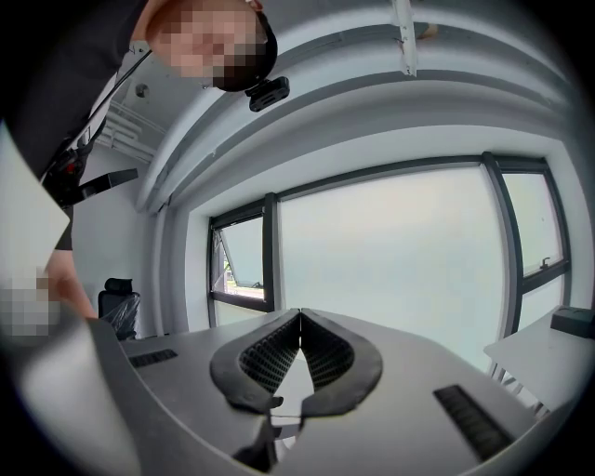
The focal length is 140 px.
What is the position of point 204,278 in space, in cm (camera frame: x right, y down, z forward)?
(-102.1, 43.0, 129.2)

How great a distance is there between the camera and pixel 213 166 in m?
0.97

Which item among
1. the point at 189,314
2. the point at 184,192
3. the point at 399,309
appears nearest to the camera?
the point at 399,309

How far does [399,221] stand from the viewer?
0.74m

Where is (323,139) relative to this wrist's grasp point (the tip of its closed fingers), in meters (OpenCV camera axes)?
(0.126, -0.552, 0.521)

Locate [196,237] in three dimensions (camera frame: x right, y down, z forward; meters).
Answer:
(-1.089, -0.004, 1.282)

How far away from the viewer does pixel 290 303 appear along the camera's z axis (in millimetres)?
980

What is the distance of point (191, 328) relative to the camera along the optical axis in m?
1.06

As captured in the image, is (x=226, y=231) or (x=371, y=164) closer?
(x=371, y=164)

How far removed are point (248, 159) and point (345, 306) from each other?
3.832 ft

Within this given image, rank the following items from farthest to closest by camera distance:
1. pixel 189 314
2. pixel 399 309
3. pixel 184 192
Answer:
1. pixel 184 192
2. pixel 189 314
3. pixel 399 309

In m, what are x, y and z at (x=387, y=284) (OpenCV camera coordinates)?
(0.507, 0.270, 0.727)

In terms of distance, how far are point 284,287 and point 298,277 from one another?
0.471ft

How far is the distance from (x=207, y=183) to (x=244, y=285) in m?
1.10

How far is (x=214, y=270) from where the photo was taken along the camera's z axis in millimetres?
1373

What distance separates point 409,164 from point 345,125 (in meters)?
0.46

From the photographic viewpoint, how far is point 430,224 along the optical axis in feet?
2.13

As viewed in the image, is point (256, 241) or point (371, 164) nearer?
point (371, 164)

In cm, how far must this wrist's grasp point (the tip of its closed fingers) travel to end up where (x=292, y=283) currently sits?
92.9

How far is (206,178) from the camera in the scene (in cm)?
110.7

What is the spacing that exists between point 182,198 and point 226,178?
0.90 meters

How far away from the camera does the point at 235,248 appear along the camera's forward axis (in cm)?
144.8

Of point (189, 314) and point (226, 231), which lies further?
point (226, 231)

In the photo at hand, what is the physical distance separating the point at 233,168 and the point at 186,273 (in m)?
1.08

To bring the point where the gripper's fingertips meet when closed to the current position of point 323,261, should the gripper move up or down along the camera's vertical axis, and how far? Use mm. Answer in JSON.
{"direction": "down", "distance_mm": 104}

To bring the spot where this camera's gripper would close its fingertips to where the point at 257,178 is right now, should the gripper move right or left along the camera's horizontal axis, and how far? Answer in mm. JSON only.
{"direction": "left", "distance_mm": 268}

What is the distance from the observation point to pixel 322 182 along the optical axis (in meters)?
0.92
